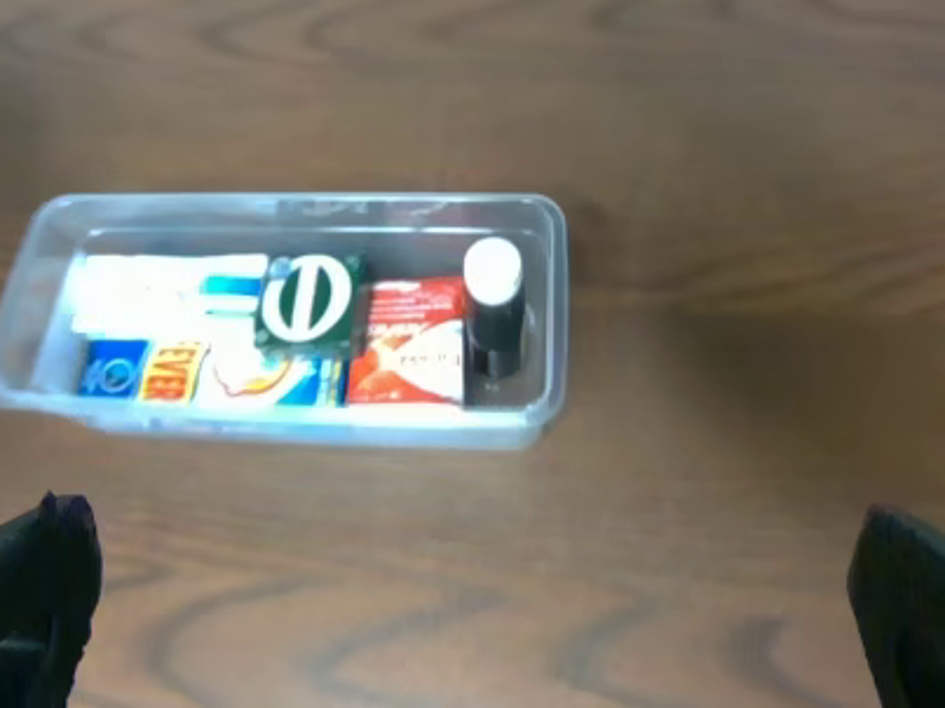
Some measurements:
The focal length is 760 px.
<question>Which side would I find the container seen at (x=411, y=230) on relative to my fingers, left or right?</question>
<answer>left</answer>
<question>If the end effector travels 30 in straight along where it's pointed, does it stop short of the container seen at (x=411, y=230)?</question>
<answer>no</answer>
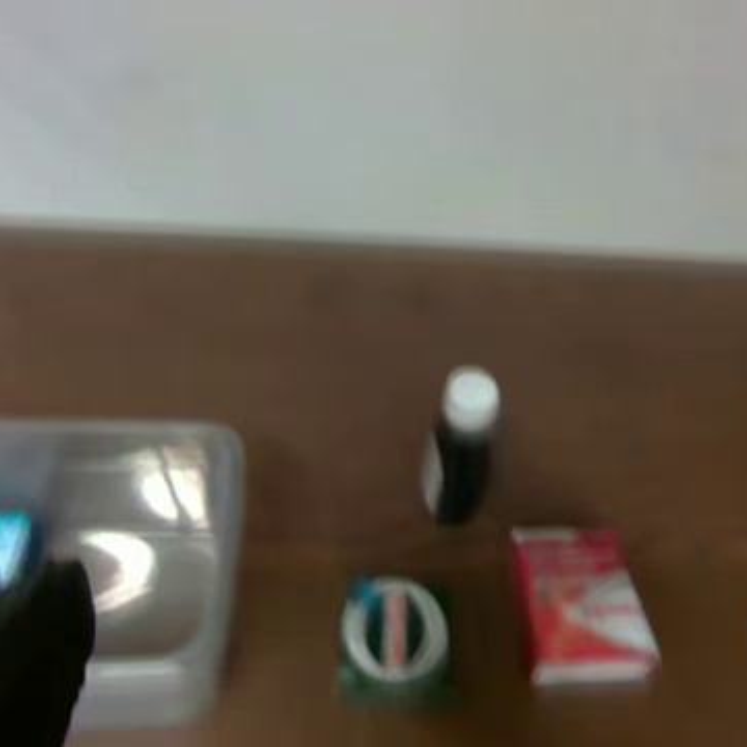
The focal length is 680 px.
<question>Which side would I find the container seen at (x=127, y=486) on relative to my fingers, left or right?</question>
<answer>left</answer>
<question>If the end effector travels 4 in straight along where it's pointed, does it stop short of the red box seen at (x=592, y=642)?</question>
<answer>yes</answer>
